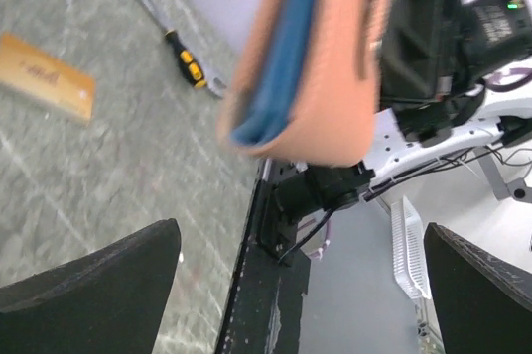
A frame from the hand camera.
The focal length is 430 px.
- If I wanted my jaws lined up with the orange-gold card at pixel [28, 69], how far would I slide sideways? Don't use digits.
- Twenty-five centimetres to the left
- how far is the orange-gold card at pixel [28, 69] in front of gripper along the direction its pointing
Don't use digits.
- Twenty-three centimetres
